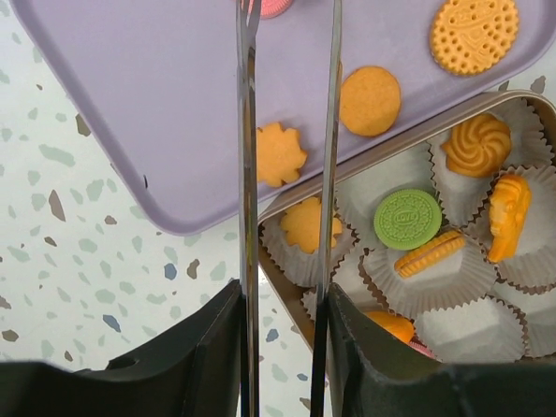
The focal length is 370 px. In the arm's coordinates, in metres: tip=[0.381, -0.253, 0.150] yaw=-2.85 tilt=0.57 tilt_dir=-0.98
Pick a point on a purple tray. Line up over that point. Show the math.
Purple tray: at (146, 67)
Where the gripper would land: (321, 215)
Error right in the picture ≈ -0.129 m
Error up in the picture ≈ 0.099 m
Picture right, in the arm's axes = (cos(yaw), sin(yaw)) = (cos(-2.85), sin(-2.85)) = (-0.958, -0.287)
Picture up, in the arm's axes = (-sin(yaw), cos(yaw)) = (0.287, -0.958)
Move = error right * picture right + error up * picture up = -0.129 * (-0.958, -0.287) + 0.099 * (0.287, -0.958) = (0.152, -0.058) m
Target = tip + move = (0.381, -0.253) + (0.152, -0.058) = (0.533, -0.311) m
Length of the move = sqrt(0.152^2 + (-0.058)^2) = 0.163 m
Lined up before moving (within 0.02 m)? 0.163 >= 0.02, so no
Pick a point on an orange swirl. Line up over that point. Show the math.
Orange swirl: at (477, 149)
Where the gripper would land: (321, 215)
Error right in the picture ≈ 0.098 m
Error up in the picture ≈ 0.049 m
Picture right, in the arm's axes = (cos(yaw), sin(yaw)) = (cos(-2.85), sin(-2.85)) = (-0.958, -0.287)
Picture up, in the arm's axes = (-sin(yaw), cos(yaw)) = (0.287, -0.958)
Move = error right * picture right + error up * picture up = 0.098 * (-0.958, -0.287) + 0.049 * (0.287, -0.958) = (-0.080, -0.075) m
Target = tip + move = (0.381, -0.253) + (-0.080, -0.075) = (0.301, -0.328) m
Length of the move = sqrt((-0.080)^2 + (-0.075)^2) = 0.110 m
Lined up before moving (within 0.02 m)? 0.110 >= 0.02, so no
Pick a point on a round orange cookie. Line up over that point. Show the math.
Round orange cookie: at (371, 93)
Where the gripper would land: (321, 215)
Error right in the picture ≈ 0.030 m
Error up in the picture ≈ 0.081 m
Picture right, in the arm's axes = (cos(yaw), sin(yaw)) = (cos(-2.85), sin(-2.85)) = (-0.958, -0.287)
Picture up, in the arm's axes = (-sin(yaw), cos(yaw)) = (0.287, -0.958)
Move = error right * picture right + error up * picture up = 0.030 * (-0.958, -0.287) + 0.081 * (0.287, -0.958) = (-0.005, -0.086) m
Target = tip + move = (0.381, -0.253) + (-0.005, -0.086) = (0.376, -0.339) m
Length of the move = sqrt((-0.005)^2 + (-0.086)^2) = 0.086 m
Lined up before moving (within 0.02 m)? 0.086 >= 0.02, so no
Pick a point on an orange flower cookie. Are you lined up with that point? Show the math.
Orange flower cookie: at (282, 156)
Where the gripper would land: (321, 215)
Error right in the picture ≈ -0.027 m
Error up in the picture ≈ 0.041 m
Picture right, in the arm's axes = (cos(yaw), sin(yaw)) = (cos(-2.85), sin(-2.85)) = (-0.958, -0.287)
Picture up, in the arm's axes = (-sin(yaw), cos(yaw)) = (0.287, -0.958)
Move = error right * picture right + error up * picture up = -0.027 * (-0.958, -0.287) + 0.041 * (0.287, -0.958) = (0.038, -0.032) m
Target = tip + move = (0.381, -0.253) + (0.038, -0.032) = (0.419, -0.285) m
Length of the move = sqrt(0.038^2 + (-0.032)^2) = 0.050 m
Lined up (within 0.02 m)? 0.050 >= 0.02, so no
